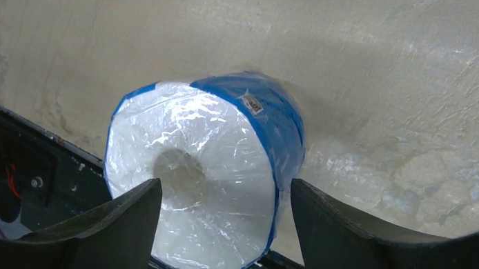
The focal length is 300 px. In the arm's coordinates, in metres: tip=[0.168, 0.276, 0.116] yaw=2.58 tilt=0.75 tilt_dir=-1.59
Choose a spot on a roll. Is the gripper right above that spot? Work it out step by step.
Roll: at (206, 134)
Where the gripper would land: (227, 178)
Error right in the picture ~ -0.012 m
Error up in the picture ~ 0.022 m
Picture right, in the arm's axes = (cos(yaw), sin(yaw)) = (cos(2.58), sin(2.58)) = (-0.846, 0.533)
Picture up, in the arm's axes = (-sin(yaw), cos(yaw)) = (-0.533, -0.846)
Move = error right * picture right + error up * picture up = -0.012 * (-0.846, 0.533) + 0.022 * (-0.533, -0.846) = (-0.002, -0.025) m
Target = tip + move = (0.168, 0.276) + (-0.002, -0.025) = (0.166, 0.251) m
Length of the move = sqrt((-0.002)**2 + (-0.025)**2) = 0.025 m
Lined up (within 0.02 m)? 0.025 >= 0.02, so no
